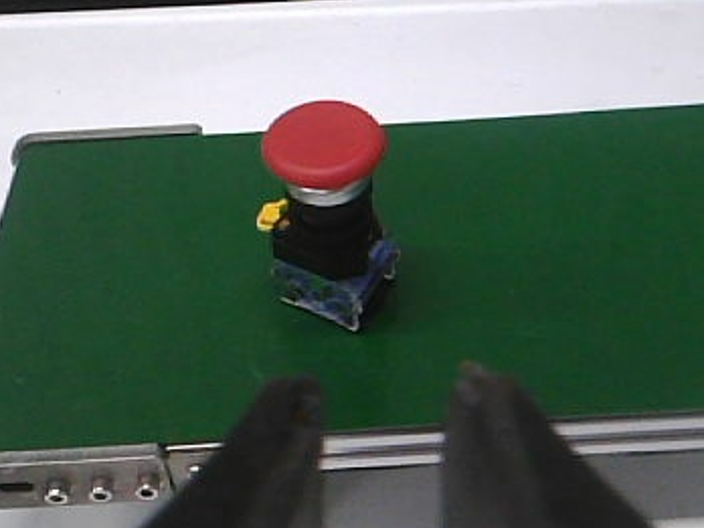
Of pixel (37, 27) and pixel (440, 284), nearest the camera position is pixel (440, 284).
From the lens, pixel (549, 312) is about 13.8 inches away.
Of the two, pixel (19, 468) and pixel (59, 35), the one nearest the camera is pixel (19, 468).
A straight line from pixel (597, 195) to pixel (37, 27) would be 14.5 inches long.
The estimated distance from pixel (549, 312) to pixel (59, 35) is 14.6 inches.
